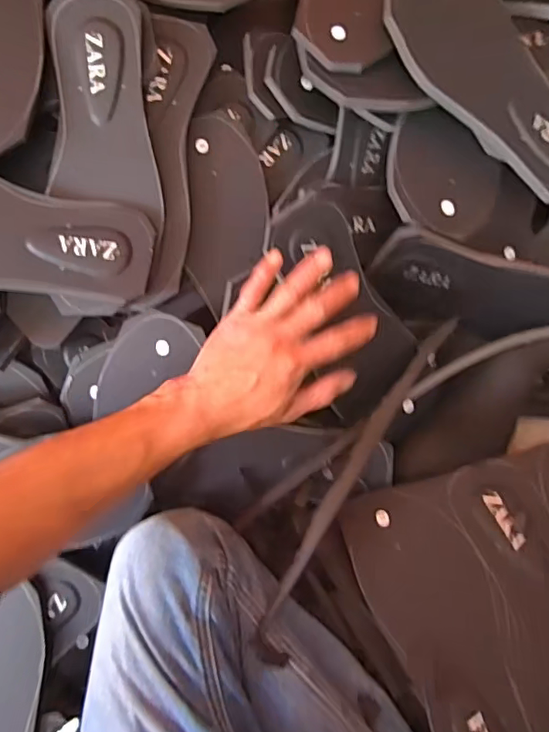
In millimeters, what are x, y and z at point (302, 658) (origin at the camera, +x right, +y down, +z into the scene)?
(20, 240, 436)

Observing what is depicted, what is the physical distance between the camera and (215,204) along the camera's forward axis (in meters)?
0.481

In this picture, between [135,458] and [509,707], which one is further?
[509,707]

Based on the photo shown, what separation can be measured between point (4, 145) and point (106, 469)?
26.5 cm

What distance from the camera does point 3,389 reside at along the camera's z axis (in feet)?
1.549

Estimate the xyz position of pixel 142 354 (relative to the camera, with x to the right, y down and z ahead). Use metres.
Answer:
(-0.117, -0.011, 0.443)

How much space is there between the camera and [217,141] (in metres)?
0.464

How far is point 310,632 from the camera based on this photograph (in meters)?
0.472

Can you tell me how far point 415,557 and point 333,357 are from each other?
0.198 m

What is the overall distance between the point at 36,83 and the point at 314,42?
235 mm

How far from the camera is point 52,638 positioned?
17.87 inches

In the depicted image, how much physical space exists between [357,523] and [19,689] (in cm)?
32.5

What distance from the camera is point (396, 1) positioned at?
1.410 ft

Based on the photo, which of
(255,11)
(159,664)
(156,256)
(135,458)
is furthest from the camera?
(255,11)

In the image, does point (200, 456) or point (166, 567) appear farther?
point (200, 456)

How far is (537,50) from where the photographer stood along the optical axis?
1.581ft

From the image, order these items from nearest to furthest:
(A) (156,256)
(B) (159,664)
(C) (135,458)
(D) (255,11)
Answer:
(C) (135,458)
(B) (159,664)
(A) (156,256)
(D) (255,11)

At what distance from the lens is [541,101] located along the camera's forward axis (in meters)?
0.457

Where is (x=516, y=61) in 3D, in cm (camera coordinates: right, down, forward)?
(20.7, -26.7, 45.7)

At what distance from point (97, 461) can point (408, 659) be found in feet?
0.954

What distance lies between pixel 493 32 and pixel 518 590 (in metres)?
0.470

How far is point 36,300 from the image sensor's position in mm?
436

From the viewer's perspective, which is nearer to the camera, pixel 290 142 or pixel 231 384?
pixel 231 384
